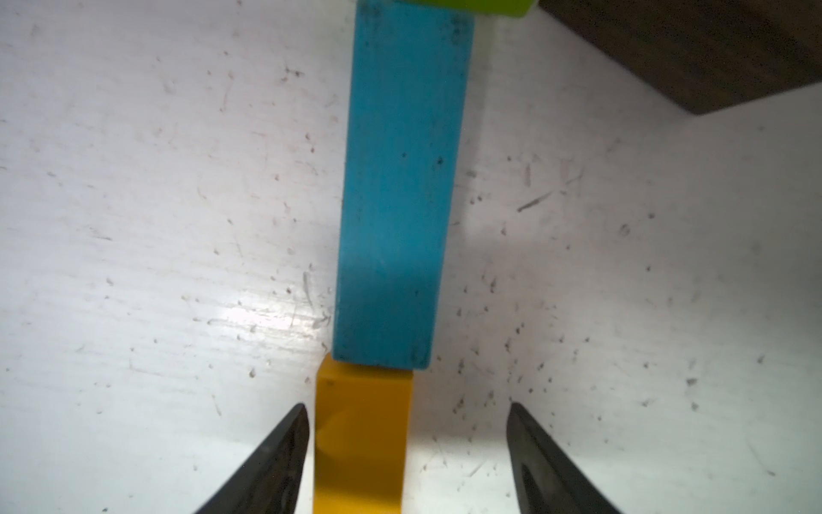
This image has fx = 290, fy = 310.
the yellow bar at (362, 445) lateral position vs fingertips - 1.5 cm to the left
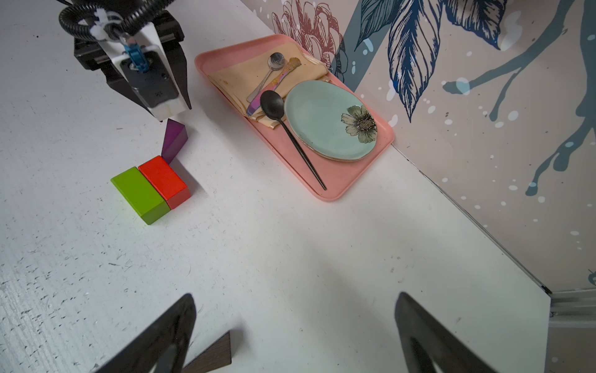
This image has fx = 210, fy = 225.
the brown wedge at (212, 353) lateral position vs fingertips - 8.2 cm to the left
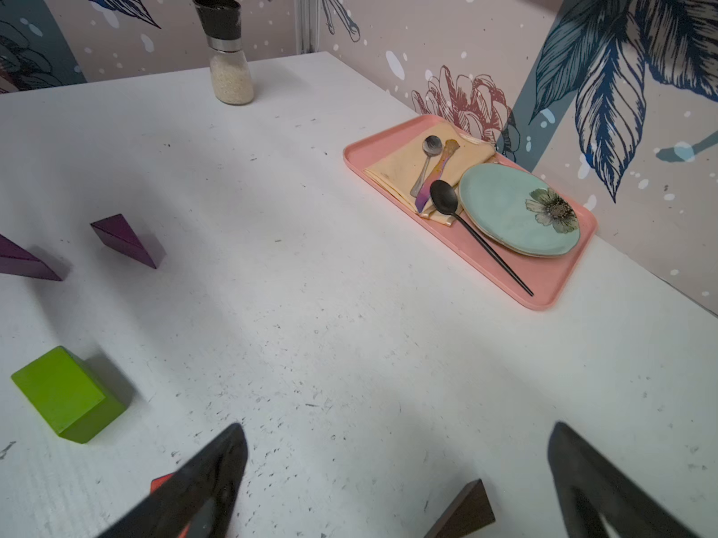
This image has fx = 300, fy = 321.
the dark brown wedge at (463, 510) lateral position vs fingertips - 4.7 cm to the right
